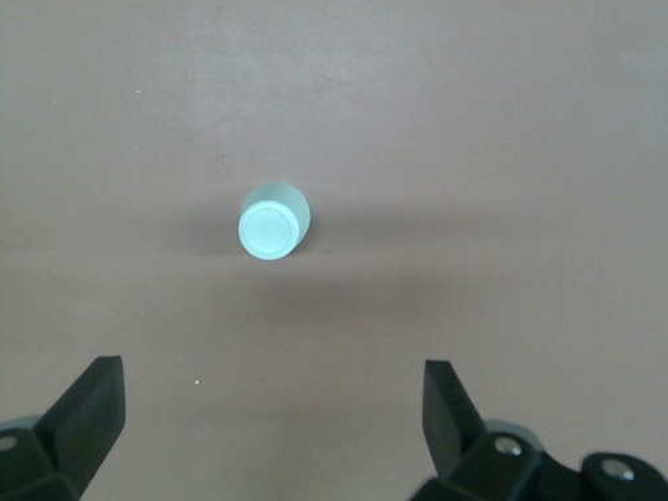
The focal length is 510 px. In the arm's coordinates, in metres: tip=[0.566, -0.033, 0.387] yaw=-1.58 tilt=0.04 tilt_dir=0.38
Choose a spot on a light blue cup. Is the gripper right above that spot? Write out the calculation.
Light blue cup: pixel (276, 210)
Where the gripper would land: (304, 220)
Error right in the image ≈ -0.025 m
Error up in the image ≈ 0.015 m
Image right, in the arm's axes = (cos(yaw), sin(yaw)) = (cos(-1.58), sin(-1.58)) = (-0.009, -1.000)
Image up, in the arm's axes = (-sin(yaw), cos(yaw)) = (1.000, -0.009)
Move = error right × image right + error up × image up = -0.025 × (-0.009, -1.000) + 0.015 × (1.000, -0.009) = (0.015, 0.025) m
New position = tip + move = (0.566, -0.033) + (0.015, 0.025) = (0.581, -0.008) m
Distance to move = √(0.015² + 0.025²) = 0.029 m
Lined up (within 0.02 m)? 0.029 ≥ 0.02, so no
